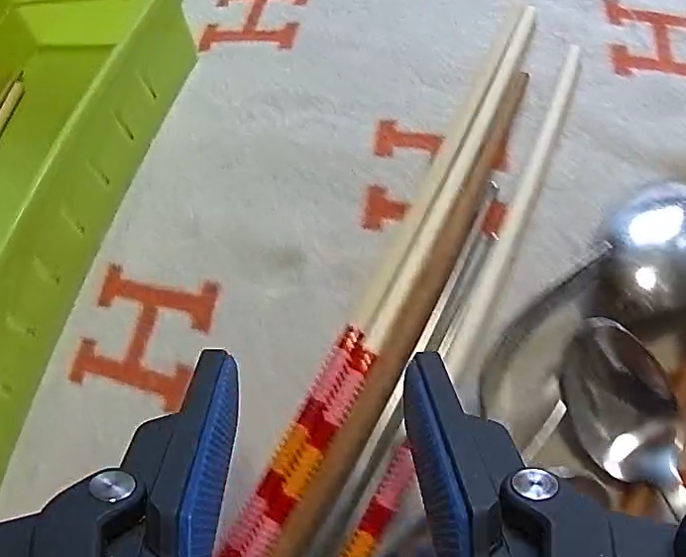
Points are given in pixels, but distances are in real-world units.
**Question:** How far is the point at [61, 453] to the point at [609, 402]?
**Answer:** 6.5 inches

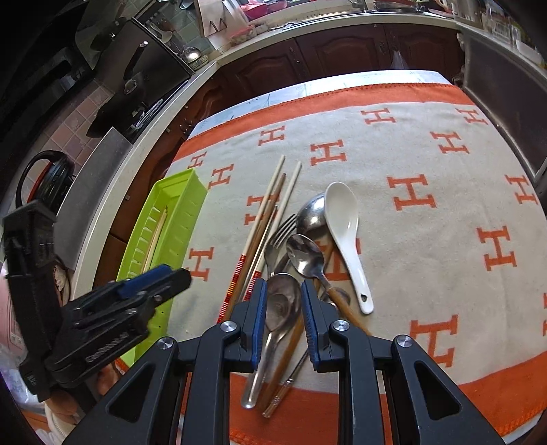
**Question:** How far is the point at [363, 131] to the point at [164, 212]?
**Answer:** 13.9 inches

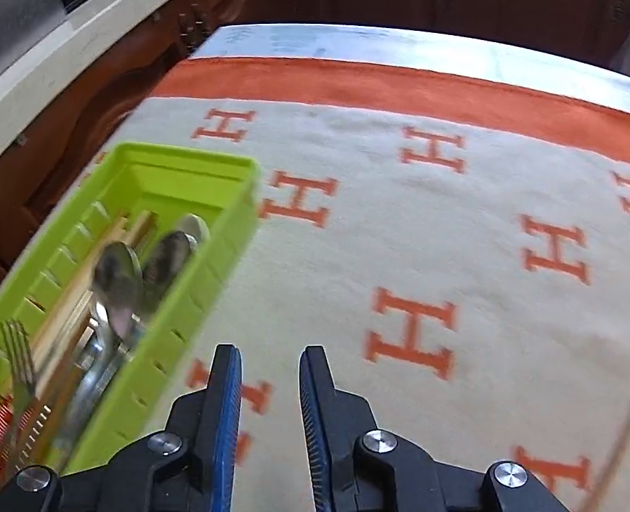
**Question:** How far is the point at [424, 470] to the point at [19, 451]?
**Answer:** 9.2 inches

